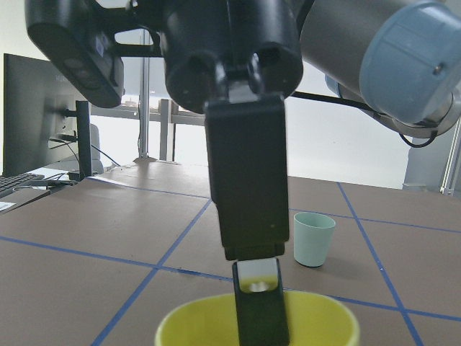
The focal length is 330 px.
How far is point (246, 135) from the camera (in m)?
0.117
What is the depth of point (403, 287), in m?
0.582
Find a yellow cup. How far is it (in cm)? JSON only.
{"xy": [320, 321], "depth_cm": 16.6}
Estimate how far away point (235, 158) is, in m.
0.121
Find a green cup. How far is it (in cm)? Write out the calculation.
Location: (314, 227)
Opposite edges: (314, 213), (314, 267)
Size in the image = 267 - 213 = 54 px
Real size: about 10.2 cm
Distance = focal length * real size / size in the image = 330 * 10.2 / 54 = 62.3 cm
